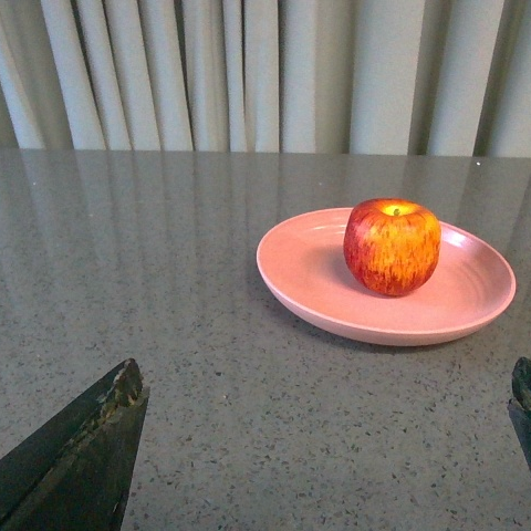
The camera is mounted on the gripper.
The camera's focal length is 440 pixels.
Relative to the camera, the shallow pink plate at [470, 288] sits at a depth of 13.4 in.
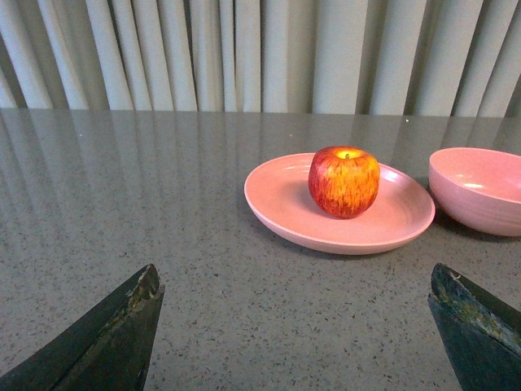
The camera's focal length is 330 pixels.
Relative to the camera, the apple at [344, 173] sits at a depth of 11.9 in.
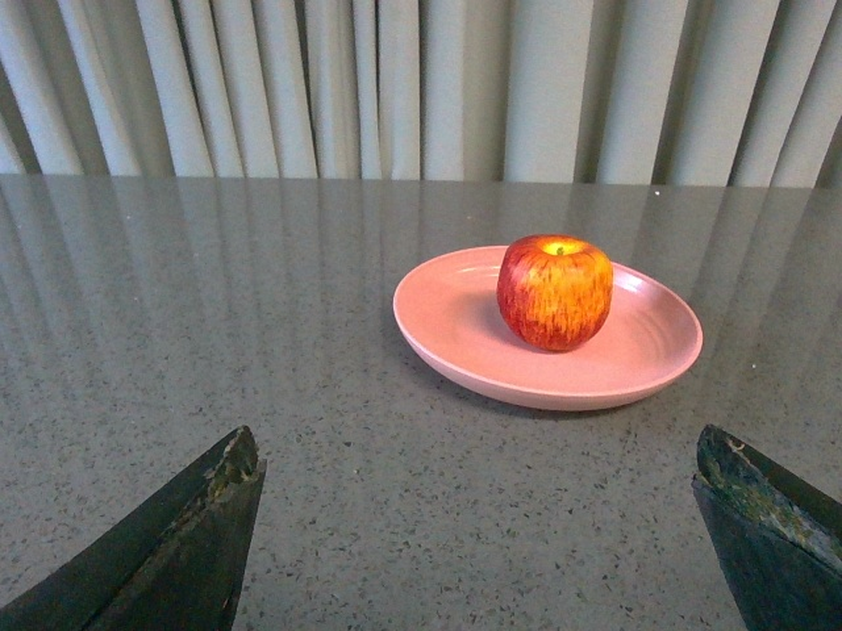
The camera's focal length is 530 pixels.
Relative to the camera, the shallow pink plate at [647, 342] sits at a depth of 13.4 in.
